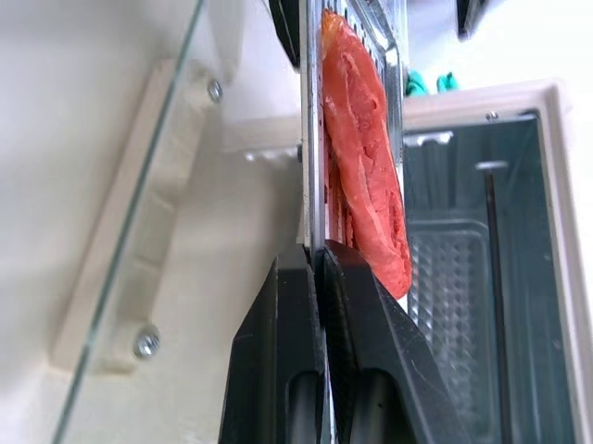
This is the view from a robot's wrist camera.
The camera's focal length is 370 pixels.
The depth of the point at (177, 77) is 21.5 centimetres.
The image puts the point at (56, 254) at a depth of 14.4 centimetres.
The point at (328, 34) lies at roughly 11.8 centimetres from the camera.
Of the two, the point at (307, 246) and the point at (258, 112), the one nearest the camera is the point at (307, 246).
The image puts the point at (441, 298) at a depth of 34.7 centimetres.
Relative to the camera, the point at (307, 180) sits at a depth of 10.5 centimetres.
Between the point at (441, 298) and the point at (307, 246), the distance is 29.5 centimetres.
